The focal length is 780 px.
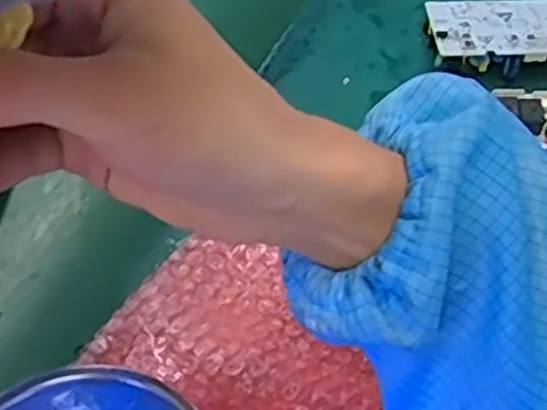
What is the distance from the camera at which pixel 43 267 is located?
0.477 m

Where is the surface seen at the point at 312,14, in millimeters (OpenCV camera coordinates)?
(27, -134, 546)

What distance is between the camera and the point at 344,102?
522 mm

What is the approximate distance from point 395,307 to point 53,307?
274 mm

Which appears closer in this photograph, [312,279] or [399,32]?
[312,279]

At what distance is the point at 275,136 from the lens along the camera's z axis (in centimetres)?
23.8

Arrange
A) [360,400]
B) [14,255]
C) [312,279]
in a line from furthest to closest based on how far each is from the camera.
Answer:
[14,255] → [360,400] → [312,279]

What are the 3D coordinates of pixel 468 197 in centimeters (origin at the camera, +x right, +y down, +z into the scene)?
(6.9, -0.3, 27.3)

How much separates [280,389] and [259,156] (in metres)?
0.184

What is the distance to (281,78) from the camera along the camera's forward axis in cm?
52.8

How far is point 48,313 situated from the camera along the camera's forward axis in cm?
47.9

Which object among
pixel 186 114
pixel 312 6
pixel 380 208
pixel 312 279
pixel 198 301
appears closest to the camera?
pixel 186 114

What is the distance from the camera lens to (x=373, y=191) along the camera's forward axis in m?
0.255

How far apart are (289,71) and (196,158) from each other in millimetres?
310

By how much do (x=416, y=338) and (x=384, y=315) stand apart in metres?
0.013

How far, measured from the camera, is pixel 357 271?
274 millimetres

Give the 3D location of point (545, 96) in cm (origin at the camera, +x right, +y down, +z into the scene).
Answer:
(18.0, -7.2, 50.1)

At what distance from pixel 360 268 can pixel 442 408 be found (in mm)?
83

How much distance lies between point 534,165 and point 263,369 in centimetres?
17.3

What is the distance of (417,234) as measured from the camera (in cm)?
25.1

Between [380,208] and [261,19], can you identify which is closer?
[380,208]

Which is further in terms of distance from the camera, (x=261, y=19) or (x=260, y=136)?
(x=261, y=19)
